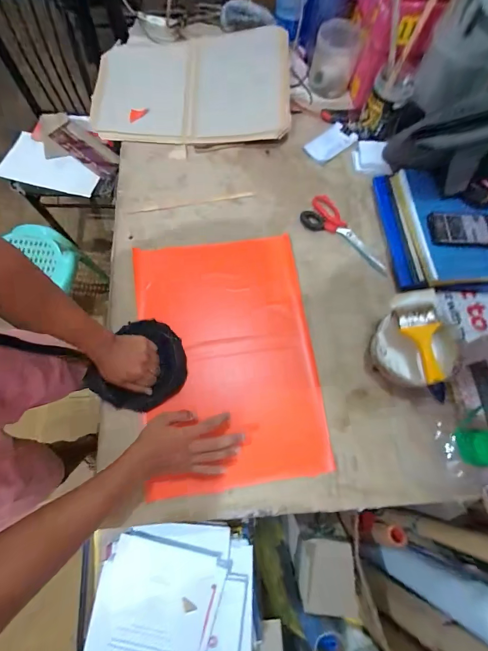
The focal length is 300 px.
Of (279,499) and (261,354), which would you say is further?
(261,354)

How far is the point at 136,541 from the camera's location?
638 mm

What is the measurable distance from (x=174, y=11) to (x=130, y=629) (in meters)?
1.580

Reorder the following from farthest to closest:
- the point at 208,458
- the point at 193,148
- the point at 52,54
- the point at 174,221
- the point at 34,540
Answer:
1. the point at 52,54
2. the point at 193,148
3. the point at 174,221
4. the point at 208,458
5. the point at 34,540

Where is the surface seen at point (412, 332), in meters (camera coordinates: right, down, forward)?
(0.294, 0.013, 0.535)

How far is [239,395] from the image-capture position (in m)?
0.579

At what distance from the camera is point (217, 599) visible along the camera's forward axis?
0.585 meters

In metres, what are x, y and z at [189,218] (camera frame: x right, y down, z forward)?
(-0.125, -0.242, 0.685)

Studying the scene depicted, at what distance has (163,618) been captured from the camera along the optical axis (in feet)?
1.906

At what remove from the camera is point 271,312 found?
0.626m

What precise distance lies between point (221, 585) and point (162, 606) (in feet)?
0.411

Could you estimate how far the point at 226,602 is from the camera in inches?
26.22

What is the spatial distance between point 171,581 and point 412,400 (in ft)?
1.987

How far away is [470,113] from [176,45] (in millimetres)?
787

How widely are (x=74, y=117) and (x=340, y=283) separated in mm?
1273

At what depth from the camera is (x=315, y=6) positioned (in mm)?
783

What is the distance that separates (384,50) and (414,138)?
1.034 ft

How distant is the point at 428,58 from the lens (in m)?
0.631

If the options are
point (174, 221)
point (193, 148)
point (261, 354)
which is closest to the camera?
point (261, 354)

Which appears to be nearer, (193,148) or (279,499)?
(279,499)

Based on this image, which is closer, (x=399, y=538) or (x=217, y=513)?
(x=217, y=513)

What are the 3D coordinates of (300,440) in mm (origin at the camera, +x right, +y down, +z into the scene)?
(101, 209, 543)

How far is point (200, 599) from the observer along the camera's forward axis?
58.7cm
